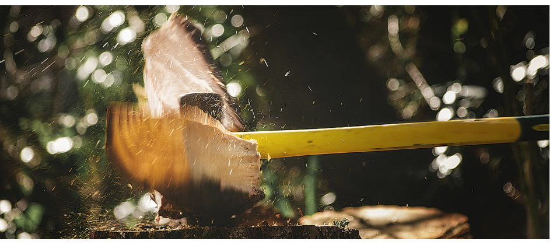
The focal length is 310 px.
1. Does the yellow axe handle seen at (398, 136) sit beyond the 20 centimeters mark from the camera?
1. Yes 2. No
1. Yes
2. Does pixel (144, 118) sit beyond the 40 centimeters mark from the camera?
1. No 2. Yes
2. Yes
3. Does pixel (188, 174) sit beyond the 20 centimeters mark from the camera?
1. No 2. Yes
2. Yes
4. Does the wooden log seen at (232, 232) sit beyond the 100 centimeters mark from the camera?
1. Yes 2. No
2. No
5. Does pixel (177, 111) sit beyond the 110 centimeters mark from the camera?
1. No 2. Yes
1. No
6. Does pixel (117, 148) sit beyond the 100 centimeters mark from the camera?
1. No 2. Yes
1. No
